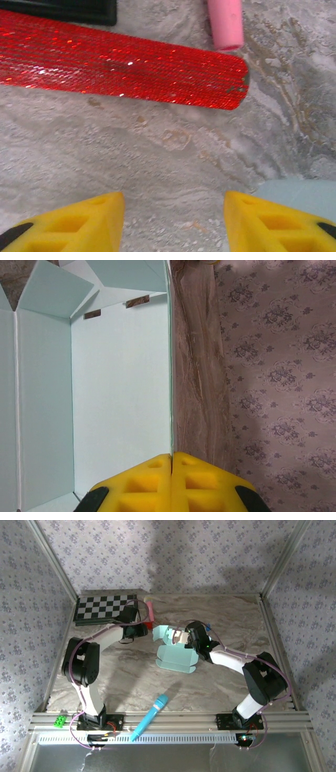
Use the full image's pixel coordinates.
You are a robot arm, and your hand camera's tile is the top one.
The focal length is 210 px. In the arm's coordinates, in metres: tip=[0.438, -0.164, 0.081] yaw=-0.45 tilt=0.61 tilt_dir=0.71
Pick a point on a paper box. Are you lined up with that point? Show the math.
Paper box: pixel (302, 195)
Going straight down, the gripper lands at: (151, 182)
Offset right in the picture ≈ 0.140 m
Offset up in the picture ≈ -0.018 m
Picture right, in the arm's axes = (cos(yaw), sin(yaw)) = (cos(-0.45), sin(-0.45)) = (0.900, -0.435)
Picture up, in the arm's axes = (-sin(yaw), cos(yaw)) = (0.435, 0.900)
Move = offset right × picture right + offset up × picture up = 0.140 × (0.900, -0.435) + (-0.018) × (0.435, 0.900) = (0.118, -0.077) m
Target = tip + move = (0.438, -0.164) + (0.118, -0.077) = (0.556, -0.241) m
Distance to move = √(0.118² + (-0.077)²) = 0.141 m
Lined up (within 0.02 m)? 0.141 ≥ 0.02, so no
